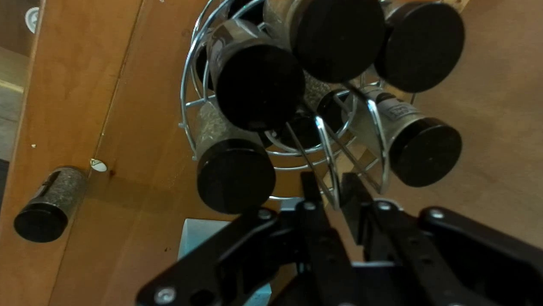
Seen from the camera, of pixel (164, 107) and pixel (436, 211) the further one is pixel (164, 107).
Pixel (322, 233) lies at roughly 4.0 inches from the camera.
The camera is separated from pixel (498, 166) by 10.2 inches.
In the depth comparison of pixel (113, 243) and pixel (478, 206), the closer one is pixel (478, 206).
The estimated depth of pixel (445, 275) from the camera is 3.2 inches.
